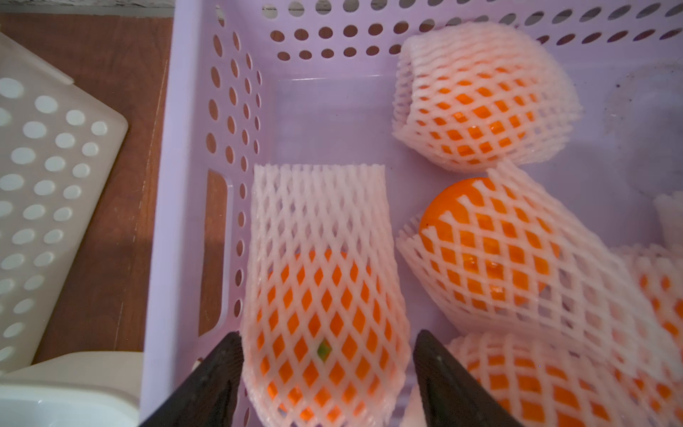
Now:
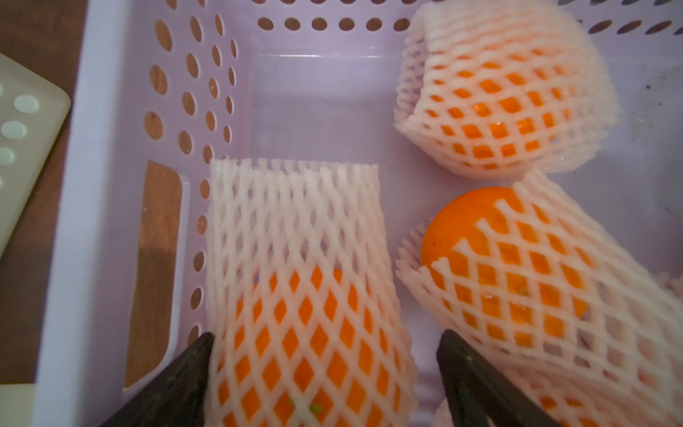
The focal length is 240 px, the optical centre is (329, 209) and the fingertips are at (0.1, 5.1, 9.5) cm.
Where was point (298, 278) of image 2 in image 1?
[331, 250]
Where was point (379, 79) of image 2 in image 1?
[378, 95]
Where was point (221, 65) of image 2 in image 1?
[250, 92]
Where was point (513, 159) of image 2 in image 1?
[491, 154]
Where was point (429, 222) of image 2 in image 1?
[425, 209]
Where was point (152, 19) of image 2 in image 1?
[209, 66]
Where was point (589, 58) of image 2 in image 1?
[545, 70]
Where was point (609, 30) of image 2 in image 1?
[574, 41]
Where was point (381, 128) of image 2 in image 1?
[382, 136]
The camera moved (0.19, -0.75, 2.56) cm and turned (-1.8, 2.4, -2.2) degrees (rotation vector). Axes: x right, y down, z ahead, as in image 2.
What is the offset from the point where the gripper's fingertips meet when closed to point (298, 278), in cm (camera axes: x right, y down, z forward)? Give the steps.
Match in image 1: (331, 250)
Lens distortion: small
With the camera's turn undone = (331, 250) rotated by (1.8, -2.4, 2.2) degrees = (320, 242)
Shift in y = 242 - 278 = -36 px
Pixels from centre = 242 - 209 = 33 px
Depth = (focal length * move down - pixels from centre * move ahead) / shift = (240 * (-0.75) - 33 * 2.56) / (-36) = (-180 - 84.48) / (-36) = -264.48 / (-36) = 7.3 cm
Right of the camera = (x - centre x) * depth / focal length = (298 - 329) * 7.3 / 240 = -0.9 cm
Down from the camera = (y - centre y) * depth / focal length = (278 - 209) * 7.3 / 240 = 2.1 cm
Offset = (right, down, depth) - fingertips = (-0.9, 2.1, 7.3) - (0.1, 5.1, 9.5) = (-1.0, -3.0, -2.2) cm
If I closed now, would that point be between the fingertips? no
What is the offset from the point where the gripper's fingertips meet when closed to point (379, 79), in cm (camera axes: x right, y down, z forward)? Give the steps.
Match in image 1: (378, 95)
Lens distortion: small
With the camera's turn undone = (378, 95) rotated by (1.8, -2.4, 2.2) degrees = (373, 88)
Shift in y = 88 - 79 = 9 px, too small to triangulate
Depth by eye ~ 14.3 cm
Right of the camera ~ 3.0 cm
Down from the camera ~ -7.2 cm
Offset = (right, down, depth) - fingertips = (3.0, -7.2, 14.3) - (0.1, 5.1, 9.5) = (2.9, -12.3, 4.8) cm
If I closed now, would that point be between the fingertips? no
